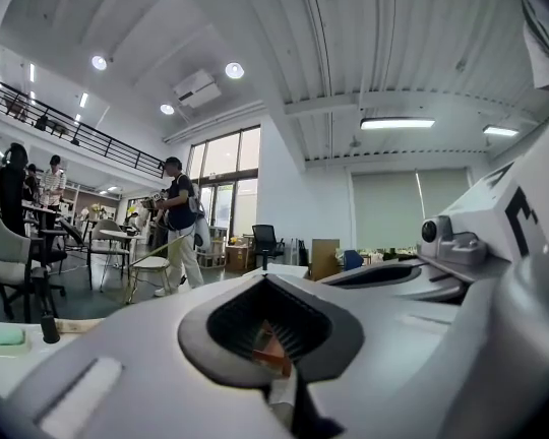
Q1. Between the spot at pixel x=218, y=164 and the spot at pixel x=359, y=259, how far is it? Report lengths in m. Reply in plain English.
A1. Estimated: 5.05 m.

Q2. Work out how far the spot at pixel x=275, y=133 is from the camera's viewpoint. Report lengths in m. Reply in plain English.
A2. I'd say 4.03 m.

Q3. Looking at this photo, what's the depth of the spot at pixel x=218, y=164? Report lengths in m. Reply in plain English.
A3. I'd estimate 5.00 m.

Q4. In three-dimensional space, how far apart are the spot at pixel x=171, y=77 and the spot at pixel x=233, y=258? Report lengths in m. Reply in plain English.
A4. Straight line: 6.22 m.

